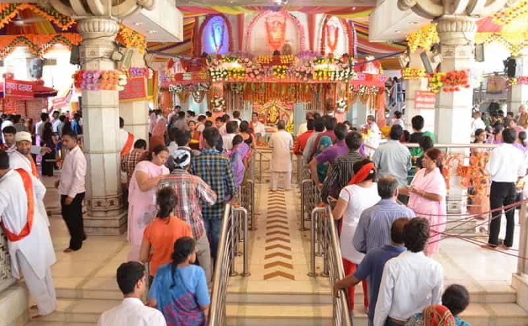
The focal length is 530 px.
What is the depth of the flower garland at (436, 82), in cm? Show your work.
Edge pixels: (436, 72), (436, 93)
Real span ≈ 29.3 cm
Span in pixels = 93 − 72 = 21 px
Depth = focal length × real span ÷ span in pixels = 530 × 29.3 ÷ 21 = 739.5 cm
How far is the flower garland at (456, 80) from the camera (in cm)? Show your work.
Edge pixels: (442, 81), (469, 81)
Real span ≈ 36.4 cm
Span in pixels = 469 − 442 = 27 px
Depth = focal length × real span ÷ span in pixels = 530 × 36.4 ÷ 27 = 714.5 cm
